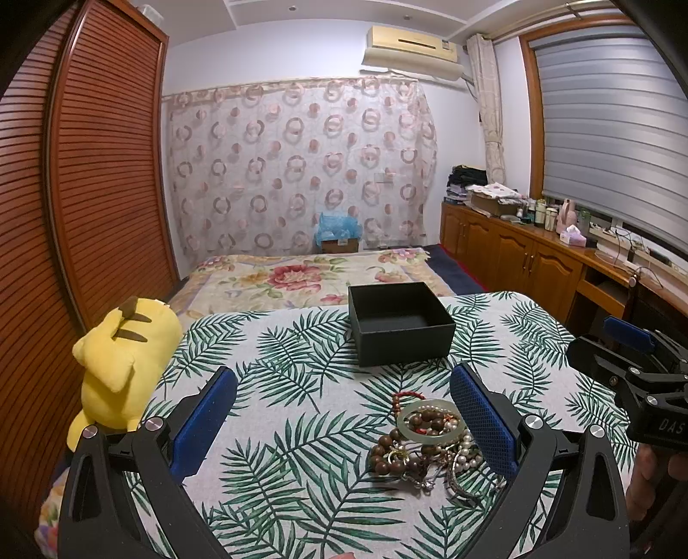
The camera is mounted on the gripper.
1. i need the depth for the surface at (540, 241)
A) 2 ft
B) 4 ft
B)
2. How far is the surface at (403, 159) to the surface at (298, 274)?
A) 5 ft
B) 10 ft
A)
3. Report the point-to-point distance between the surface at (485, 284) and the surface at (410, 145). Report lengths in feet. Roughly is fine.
4 ft
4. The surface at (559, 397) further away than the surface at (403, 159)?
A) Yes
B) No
B)
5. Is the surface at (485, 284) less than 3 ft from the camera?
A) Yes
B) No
B)
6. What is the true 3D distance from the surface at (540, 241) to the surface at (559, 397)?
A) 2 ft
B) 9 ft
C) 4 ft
C)
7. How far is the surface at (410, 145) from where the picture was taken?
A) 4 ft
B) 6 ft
B)
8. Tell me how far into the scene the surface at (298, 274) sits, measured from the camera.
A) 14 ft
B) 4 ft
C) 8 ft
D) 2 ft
B)
